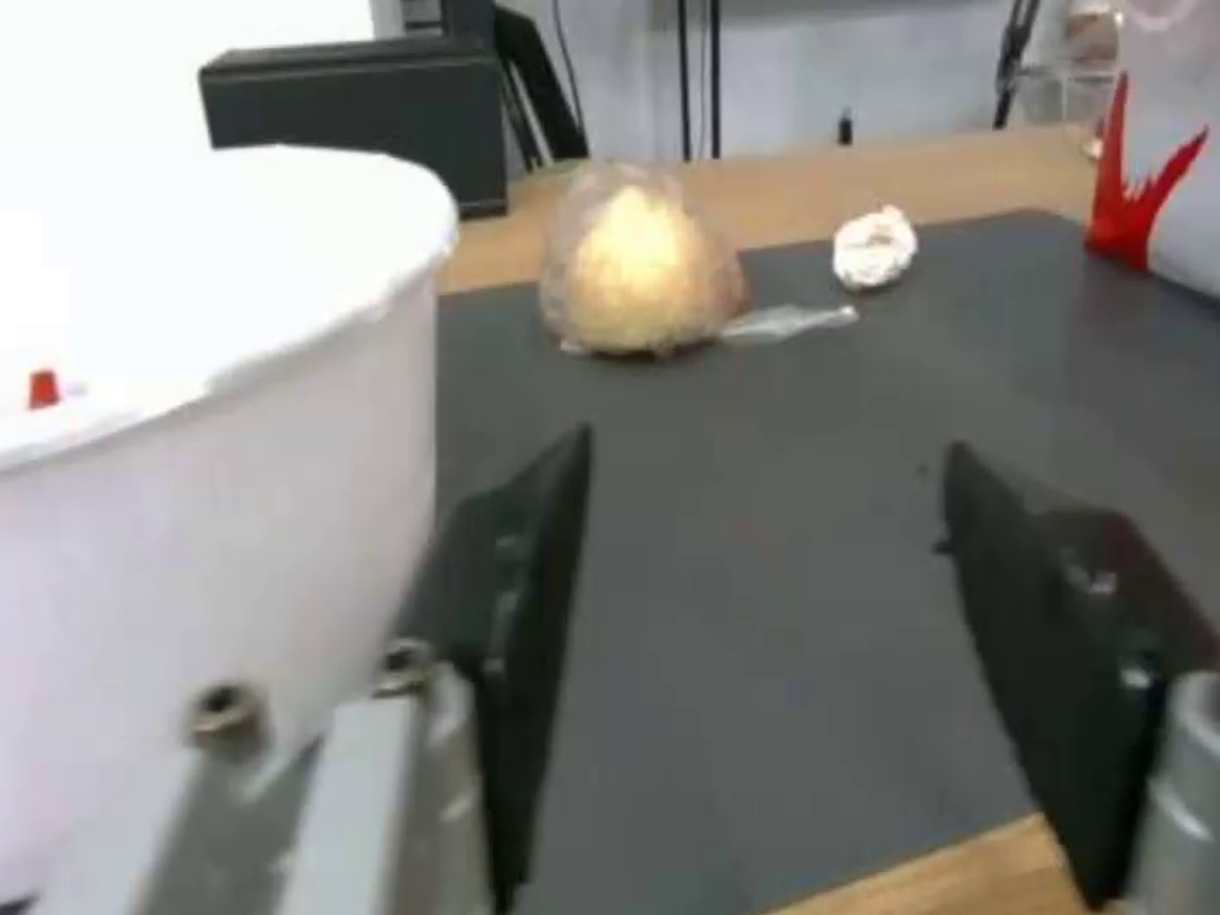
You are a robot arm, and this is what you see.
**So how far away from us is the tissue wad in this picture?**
0.490 m

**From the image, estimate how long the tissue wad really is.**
0.052 m

